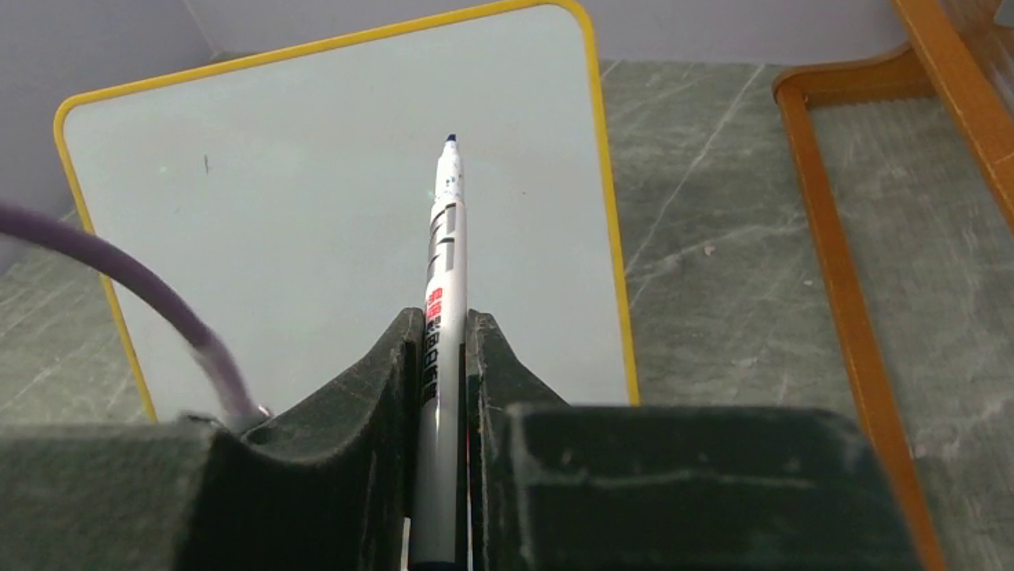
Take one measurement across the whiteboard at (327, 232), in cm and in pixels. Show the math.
Actual size ≈ 31.2 cm
Endpoints: (136, 257), (613, 195)
Size in pixels = √((613 − 136)² + (257 − 195)²) = 481 px
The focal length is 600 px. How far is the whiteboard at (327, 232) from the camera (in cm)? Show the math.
Distance = focal length × actual size ÷ size in pixels = 600 × 31.2 ÷ 481 = 38.9 cm
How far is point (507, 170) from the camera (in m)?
0.344
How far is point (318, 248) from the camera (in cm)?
37.5
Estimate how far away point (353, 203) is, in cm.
36.4
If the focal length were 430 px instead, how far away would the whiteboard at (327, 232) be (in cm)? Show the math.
Distance = focal length × actual size ÷ size in pixels = 430 × 31.2 ÷ 481 = 27.9 cm
